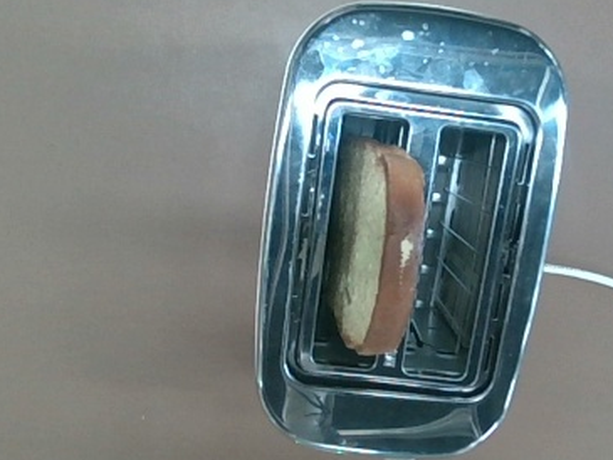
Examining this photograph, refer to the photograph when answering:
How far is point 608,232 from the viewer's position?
529mm

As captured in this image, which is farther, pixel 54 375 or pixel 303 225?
pixel 54 375

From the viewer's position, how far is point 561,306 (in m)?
0.540

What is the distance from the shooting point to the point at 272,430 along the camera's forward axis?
0.562 metres

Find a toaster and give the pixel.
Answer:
(434, 230)

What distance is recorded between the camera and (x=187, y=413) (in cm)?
56.1

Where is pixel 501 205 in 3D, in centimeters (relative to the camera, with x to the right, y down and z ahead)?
(10.6, -1.3, 34.8)

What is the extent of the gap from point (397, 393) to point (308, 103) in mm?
168

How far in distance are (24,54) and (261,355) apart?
318mm

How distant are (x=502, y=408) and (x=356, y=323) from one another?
0.377 feet

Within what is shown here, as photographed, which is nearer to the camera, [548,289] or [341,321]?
[341,321]

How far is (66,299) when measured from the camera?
21.51 inches

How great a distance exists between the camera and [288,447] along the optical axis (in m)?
0.565

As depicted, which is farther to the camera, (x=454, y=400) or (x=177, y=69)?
(x=177, y=69)

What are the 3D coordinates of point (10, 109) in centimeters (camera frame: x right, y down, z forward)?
(-22.9, -9.3, 52.3)

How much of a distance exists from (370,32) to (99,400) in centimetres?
39.4

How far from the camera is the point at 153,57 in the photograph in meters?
0.515

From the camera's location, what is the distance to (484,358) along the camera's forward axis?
0.367 meters
